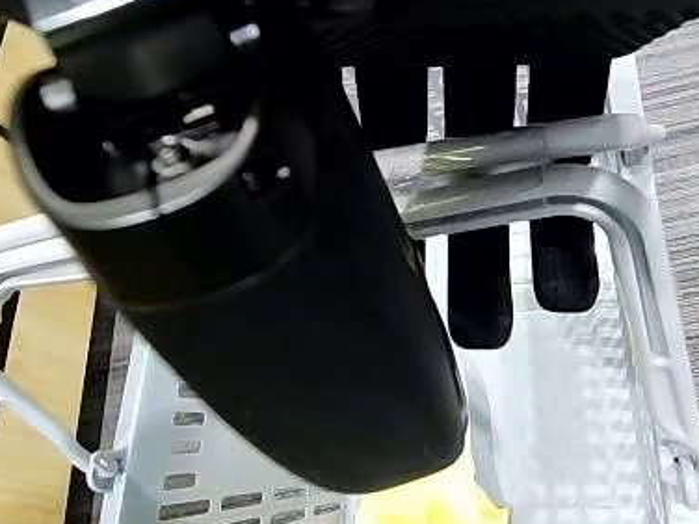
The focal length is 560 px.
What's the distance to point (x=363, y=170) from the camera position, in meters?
about 0.067 m
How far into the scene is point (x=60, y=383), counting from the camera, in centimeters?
about 65.5 cm
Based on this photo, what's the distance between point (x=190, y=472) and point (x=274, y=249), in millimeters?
about 303 mm
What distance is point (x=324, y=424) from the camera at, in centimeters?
about 7.9 cm
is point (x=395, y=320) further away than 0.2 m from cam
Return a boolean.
false
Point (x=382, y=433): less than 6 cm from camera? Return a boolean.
false
